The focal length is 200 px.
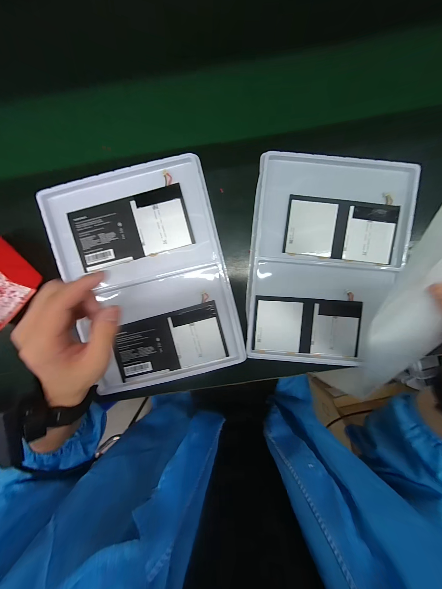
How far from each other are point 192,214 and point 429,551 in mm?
440

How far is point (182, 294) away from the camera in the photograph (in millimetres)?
318

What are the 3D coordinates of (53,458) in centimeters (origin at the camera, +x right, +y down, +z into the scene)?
(-20.0, 19.6, 24.4)

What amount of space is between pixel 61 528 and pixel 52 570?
0.022 metres

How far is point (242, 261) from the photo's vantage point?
0.337 metres

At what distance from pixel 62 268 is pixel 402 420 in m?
0.528

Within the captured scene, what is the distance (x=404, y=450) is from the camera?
272 mm

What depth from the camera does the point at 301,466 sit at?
226 millimetres

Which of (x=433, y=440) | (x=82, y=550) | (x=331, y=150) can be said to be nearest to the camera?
(x=82, y=550)

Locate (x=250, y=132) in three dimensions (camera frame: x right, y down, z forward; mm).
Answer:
(48, -260, 328)

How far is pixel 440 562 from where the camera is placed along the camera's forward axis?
0.183 metres

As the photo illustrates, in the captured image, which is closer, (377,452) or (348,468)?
(348,468)

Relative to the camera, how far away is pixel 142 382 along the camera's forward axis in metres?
0.335

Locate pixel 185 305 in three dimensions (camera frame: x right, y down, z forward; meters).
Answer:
(-0.056, 0.017, 0.318)

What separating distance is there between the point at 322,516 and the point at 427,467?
0.575 feet

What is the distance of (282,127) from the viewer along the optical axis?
311 millimetres

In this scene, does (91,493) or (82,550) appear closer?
(82,550)

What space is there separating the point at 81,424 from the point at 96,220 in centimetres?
28.9

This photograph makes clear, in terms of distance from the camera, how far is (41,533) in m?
0.171

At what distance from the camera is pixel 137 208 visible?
0.303 metres

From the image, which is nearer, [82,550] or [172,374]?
[82,550]

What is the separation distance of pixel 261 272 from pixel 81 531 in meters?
0.341

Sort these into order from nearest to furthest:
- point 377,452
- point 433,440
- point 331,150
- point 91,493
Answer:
1. point 91,493
2. point 433,440
3. point 377,452
4. point 331,150
